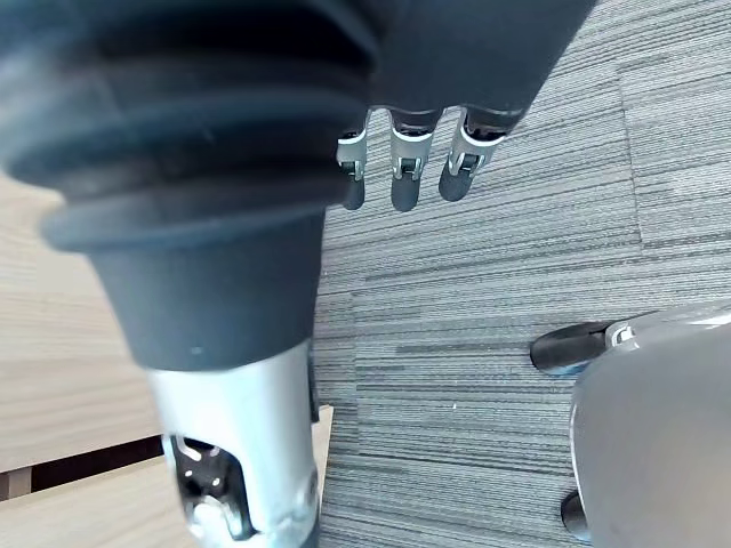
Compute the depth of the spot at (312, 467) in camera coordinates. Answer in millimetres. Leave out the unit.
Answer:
75
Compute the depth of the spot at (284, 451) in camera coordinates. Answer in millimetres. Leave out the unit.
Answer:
66
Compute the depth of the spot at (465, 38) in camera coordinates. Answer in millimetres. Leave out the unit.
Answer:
65
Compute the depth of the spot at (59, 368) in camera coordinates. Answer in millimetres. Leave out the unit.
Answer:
333
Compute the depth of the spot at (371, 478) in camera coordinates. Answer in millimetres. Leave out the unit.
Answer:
638
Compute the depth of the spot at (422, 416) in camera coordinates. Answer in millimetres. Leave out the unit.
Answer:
610
